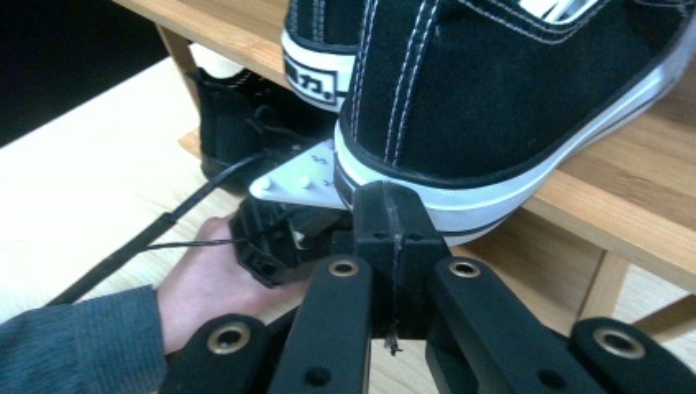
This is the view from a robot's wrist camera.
- How far is the point at (51, 270) beyond the point at (622, 212) as seen from the camera, in centimetres? Return JSON.
- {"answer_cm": 20.1}
- Which has more distance from the camera: the point at (424, 166) or the point at (274, 183)? Return JSON.
- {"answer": "point at (274, 183)"}
- Give me the difference in range between the point at (251, 242) and the point at (447, 284), the first being farther. (Unit: centimetres) Return JSON.
- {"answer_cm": 16.1}
- What's the depth of the point at (192, 291) in this frame, in centimetres? Return JSON.
- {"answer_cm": 25.0}
- How far is the point at (424, 166) away from the point at (251, 242), in centimetres? Return JSON.
- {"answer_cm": 15.4}
